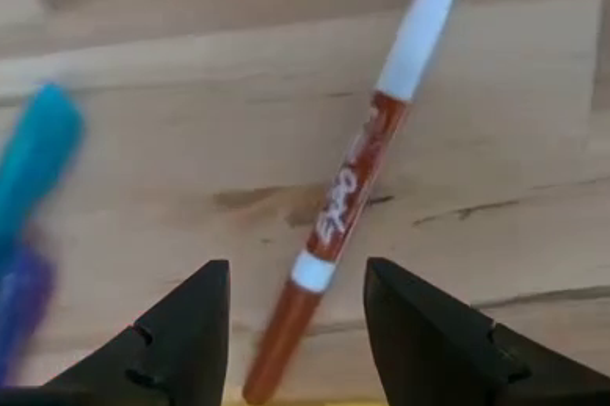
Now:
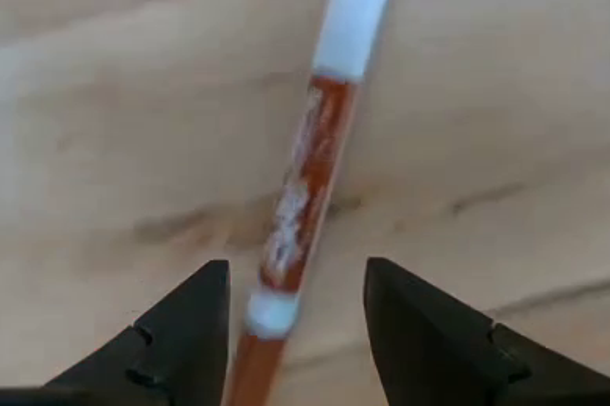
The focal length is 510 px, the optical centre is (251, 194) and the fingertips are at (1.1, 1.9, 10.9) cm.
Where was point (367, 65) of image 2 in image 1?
[414, 93]
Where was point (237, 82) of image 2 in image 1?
[314, 92]
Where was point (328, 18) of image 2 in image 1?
[389, 55]
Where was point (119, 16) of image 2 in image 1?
[237, 33]
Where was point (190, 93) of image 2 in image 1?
[277, 96]
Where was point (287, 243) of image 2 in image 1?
[333, 221]
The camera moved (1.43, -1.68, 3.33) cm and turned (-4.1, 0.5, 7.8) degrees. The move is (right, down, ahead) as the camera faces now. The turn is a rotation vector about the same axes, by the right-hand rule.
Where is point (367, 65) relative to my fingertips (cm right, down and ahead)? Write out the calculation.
Same point in image 1: (414, 93)
Lens distortion: small
With the camera's turn undone = (414, 93) rotated by (4.1, -0.5, -7.8) degrees = (394, 33)
Shift in y = 33 - 65 = -32 px
Pixels from centre = 33 - 194 = -161 px
Depth = (focal length * move down - pixels from centre * move ahead) / shift = (510 * (-1.68) - (-161) * 3.33) / (-32) = (-856.8 - (-536.13)) / (-32) = -320.67 / (-32) = 10.0 cm
Right of the camera = (x - centre x) * depth / focal length = (367 - 251) * 10.0 / 510 = 2.3 cm
Down from the camera = (y - centre y) * depth / focal length = (65 - 194) * 10.0 / 510 = -2.5 cm
From the fingertips = (right, down, depth) - fingertips = (2.3, -2.5, 10.0) - (1.1, 1.9, 10.9) = (1.2, -4.4, -0.9) cm
Is that point where the fingertips would close? no
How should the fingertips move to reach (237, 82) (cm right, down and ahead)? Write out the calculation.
Same point in image 1: (314, 92)
Lens distortion: small
With the camera's turn undone = (314, 92) rotated by (4.1, -0.5, -7.8) degrees = (293, 46)
Shift in x = 293 - 237 = 56 px
Pixels from centre = 293 - 251 = 42 px
Depth = (focal length * move right - pixels from centre * move ahead) / shift = (510 * 1.43 - 42 * 3.33) / 56 = (729.3 - 139.86) / 56 = 589.44 / 56 = 10.5 cm
Right of the camera = (x - centre x) * depth / focal length = (237 - 251) * 10.5 / 510 = -0.3 cm
Down from the camera = (y - centre y) * depth / focal length = (82 - 194) * 10.5 / 510 = -2.3 cm
From the fingertips = (right, down, depth) - fingertips = (-0.3, -2.3, 10.5) - (1.1, 1.9, 10.9) = (-1.4, -4.2, -0.4) cm
Is that point where the fingertips would close? no
